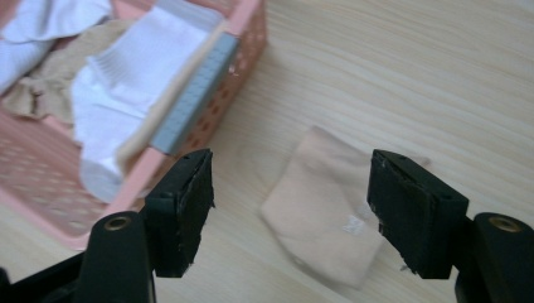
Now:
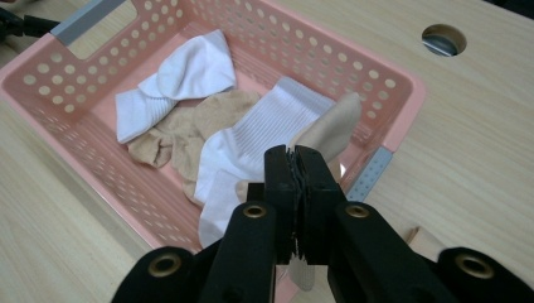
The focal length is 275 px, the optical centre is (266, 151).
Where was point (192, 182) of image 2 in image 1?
[72, 125]
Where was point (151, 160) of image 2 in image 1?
[27, 112]
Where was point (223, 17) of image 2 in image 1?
out of view
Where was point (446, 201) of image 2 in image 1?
[345, 96]
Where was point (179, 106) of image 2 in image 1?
[55, 50]
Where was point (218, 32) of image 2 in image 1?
out of view
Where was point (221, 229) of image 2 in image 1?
[108, 167]
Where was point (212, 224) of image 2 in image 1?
[97, 163]
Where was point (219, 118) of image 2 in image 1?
[91, 51]
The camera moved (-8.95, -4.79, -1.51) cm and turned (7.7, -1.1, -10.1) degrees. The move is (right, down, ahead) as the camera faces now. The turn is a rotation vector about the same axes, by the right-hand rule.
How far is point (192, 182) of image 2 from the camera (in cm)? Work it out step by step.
In image 1: (72, 125)
Lens distortion: small
With the camera's turn undone = (72, 125) rotated by (-7.7, 1.1, 10.1) degrees = (86, 130)
Disparity in x = 86 - 192 = -106 px
Pixels from centre = 86 - 266 = -180 px
Depth = (focal length * move right - pixels from centre * move ahead) / disparity = (275 * (-8.95) - (-180) * (-1.51)) / (-106) = (-2461.25 - 271.8) / (-106) = -2733.05 / (-106) = 25.8 cm
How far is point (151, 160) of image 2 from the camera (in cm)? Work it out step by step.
In image 1: (27, 112)
Lens distortion: small
With the camera's turn undone = (27, 112) rotated by (-7.7, 1.1, 10.1) degrees = (48, 110)
Disparity in x = 48 - 151 = -103 px
Pixels from centre = 48 - 266 = -218 px
Depth = (focal length * move right - pixels from centre * move ahead) / disparity = (275 * (-8.95) - (-218) * (-1.51)) / (-103) = (-2461.25 - 329.18) / (-103) = -2790.43 / (-103) = 27.1 cm
